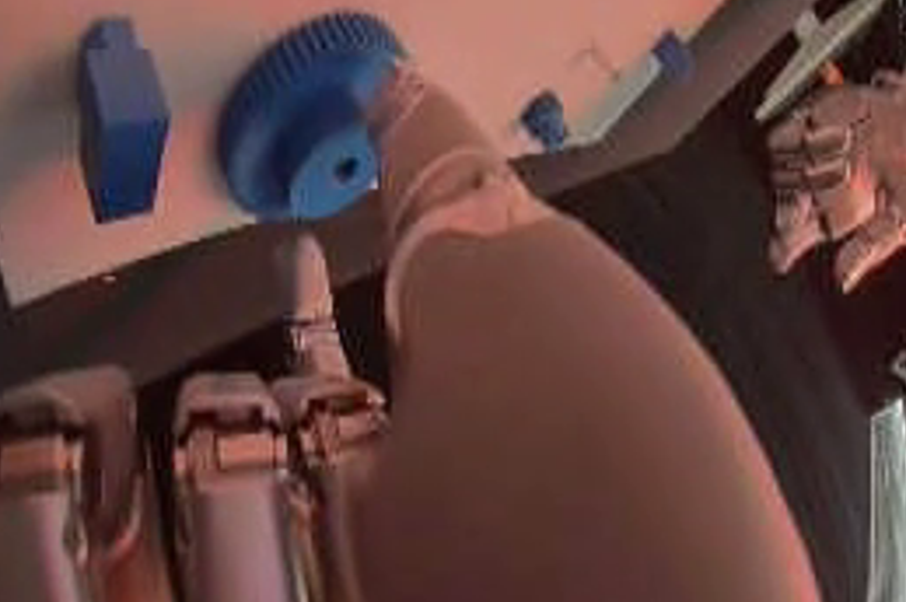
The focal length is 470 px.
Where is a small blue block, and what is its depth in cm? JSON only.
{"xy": [124, 117], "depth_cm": 6.8}
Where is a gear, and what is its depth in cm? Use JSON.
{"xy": [313, 120], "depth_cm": 11.6}
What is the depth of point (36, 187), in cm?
9.1
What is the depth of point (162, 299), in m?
0.177
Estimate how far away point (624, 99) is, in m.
0.329
